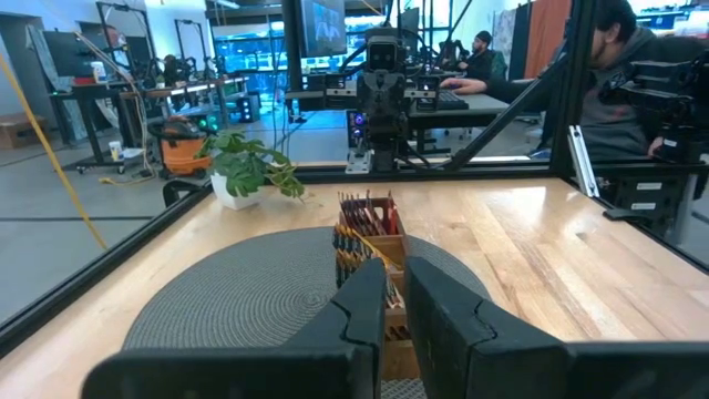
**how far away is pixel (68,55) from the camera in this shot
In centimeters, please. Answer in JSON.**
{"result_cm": 330.4}

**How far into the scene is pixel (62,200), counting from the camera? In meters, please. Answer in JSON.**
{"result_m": 2.999}

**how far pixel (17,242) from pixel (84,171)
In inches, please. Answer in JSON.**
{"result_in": 68.5}

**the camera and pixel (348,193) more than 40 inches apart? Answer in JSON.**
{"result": false}

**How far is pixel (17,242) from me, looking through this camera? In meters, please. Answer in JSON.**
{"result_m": 2.345}

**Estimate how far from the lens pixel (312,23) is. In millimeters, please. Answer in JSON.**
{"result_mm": 1191}

